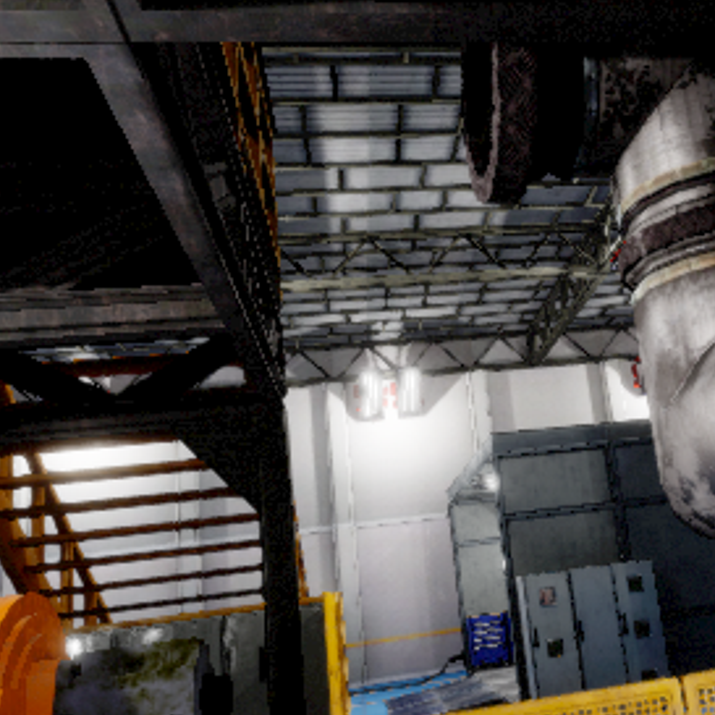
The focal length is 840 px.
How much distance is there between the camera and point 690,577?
13.1 metres

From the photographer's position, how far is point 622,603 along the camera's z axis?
1240 cm

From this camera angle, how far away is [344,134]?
13321 millimetres

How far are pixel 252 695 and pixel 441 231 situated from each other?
40.3ft

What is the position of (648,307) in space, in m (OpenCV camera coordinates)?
(0.73, -0.13, 1.99)

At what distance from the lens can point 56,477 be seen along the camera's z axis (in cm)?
691

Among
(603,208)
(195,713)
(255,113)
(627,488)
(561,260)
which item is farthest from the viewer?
(561,260)

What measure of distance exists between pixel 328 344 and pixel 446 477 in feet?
16.5

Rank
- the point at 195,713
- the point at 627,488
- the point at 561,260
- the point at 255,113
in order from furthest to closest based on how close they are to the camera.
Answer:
the point at 561,260
the point at 627,488
the point at 255,113
the point at 195,713

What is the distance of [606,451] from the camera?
44.9ft

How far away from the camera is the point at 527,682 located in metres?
12.8

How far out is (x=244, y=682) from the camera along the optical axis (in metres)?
5.96

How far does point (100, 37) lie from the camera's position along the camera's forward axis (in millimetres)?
1894

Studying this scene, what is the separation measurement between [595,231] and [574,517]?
6475mm

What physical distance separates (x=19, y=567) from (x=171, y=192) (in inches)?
230

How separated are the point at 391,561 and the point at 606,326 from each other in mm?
9258

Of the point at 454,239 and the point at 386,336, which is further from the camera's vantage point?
the point at 386,336

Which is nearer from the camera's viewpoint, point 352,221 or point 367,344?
point 352,221

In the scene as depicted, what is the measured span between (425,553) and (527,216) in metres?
10.3

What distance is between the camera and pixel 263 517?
17.7ft

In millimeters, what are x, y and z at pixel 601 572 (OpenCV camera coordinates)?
(3810, 3332, 12534)

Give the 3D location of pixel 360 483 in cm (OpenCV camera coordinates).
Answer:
(24, 340, 2324)

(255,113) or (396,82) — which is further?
(396,82)
